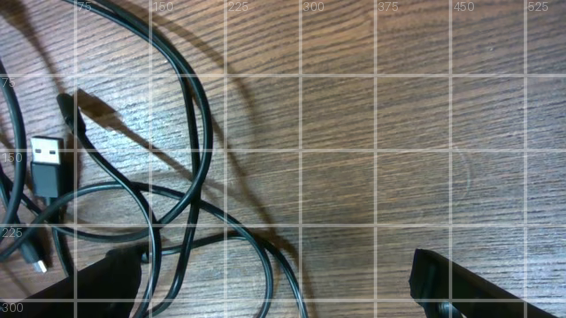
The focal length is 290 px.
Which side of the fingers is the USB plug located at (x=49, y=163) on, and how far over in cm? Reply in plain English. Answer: Lining my fingers up with the USB plug located at (x=49, y=163) takes a sideways move of 11.1 centimetres left.
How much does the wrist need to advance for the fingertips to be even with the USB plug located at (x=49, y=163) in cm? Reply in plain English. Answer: The remaining forward travel before the fingers are even with the USB plug located at (x=49, y=163) is 5.0 centimetres.
